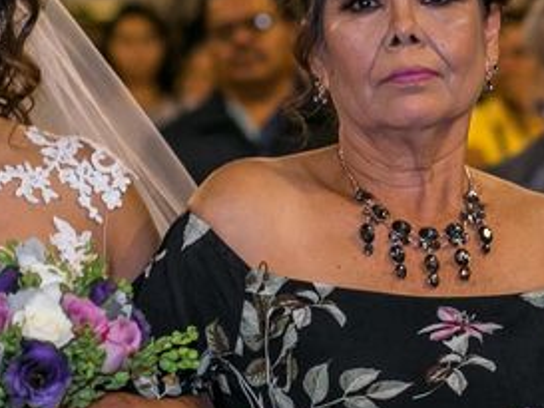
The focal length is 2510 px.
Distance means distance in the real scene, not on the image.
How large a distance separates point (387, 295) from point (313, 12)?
442 mm

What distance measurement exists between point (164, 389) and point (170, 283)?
0.15 meters

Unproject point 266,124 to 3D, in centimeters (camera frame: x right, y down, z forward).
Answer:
(-2, -25, 803)

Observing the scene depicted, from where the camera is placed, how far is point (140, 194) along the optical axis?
158 inches

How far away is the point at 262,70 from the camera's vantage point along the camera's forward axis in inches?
324

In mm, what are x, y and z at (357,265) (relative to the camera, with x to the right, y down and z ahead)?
(120, 86, 3521)

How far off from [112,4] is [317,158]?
12.0 m

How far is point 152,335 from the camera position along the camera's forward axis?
11.5ft

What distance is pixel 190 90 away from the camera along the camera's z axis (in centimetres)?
1141

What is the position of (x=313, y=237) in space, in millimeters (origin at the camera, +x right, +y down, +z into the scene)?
(59, 48, 3536)

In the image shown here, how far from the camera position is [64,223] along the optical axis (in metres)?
3.80

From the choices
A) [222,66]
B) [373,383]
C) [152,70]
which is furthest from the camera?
[152,70]

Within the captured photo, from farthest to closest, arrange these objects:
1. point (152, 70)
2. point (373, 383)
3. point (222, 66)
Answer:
point (152, 70)
point (222, 66)
point (373, 383)

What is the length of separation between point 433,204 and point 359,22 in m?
0.28

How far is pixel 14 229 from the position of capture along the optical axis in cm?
377

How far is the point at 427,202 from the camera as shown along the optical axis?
11.9 ft

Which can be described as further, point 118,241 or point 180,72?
point 180,72

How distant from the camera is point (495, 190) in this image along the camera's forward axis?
3720mm

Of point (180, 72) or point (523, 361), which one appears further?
point (180, 72)

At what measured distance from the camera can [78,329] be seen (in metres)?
3.22

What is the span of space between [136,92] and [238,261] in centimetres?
816

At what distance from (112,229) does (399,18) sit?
634 millimetres

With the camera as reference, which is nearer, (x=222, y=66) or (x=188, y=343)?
(x=188, y=343)
